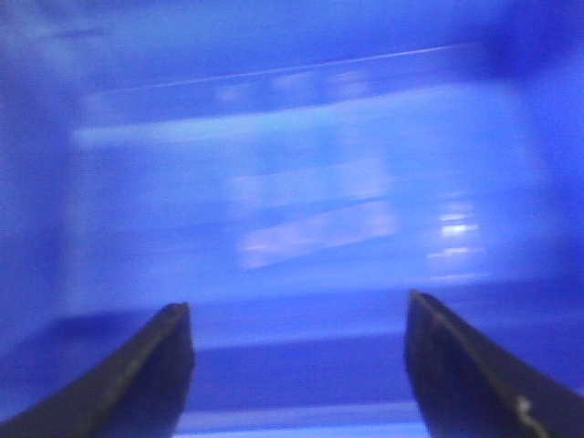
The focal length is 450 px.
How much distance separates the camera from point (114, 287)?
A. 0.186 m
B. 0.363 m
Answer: B. 0.363 m
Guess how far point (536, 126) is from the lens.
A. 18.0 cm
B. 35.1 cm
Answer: B. 35.1 cm
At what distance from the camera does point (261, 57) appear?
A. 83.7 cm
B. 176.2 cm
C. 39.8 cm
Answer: C. 39.8 cm
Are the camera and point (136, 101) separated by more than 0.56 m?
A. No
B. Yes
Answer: A. No
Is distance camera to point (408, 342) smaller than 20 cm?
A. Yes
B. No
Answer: A. Yes
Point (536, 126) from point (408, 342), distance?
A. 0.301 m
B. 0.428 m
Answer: A. 0.301 m
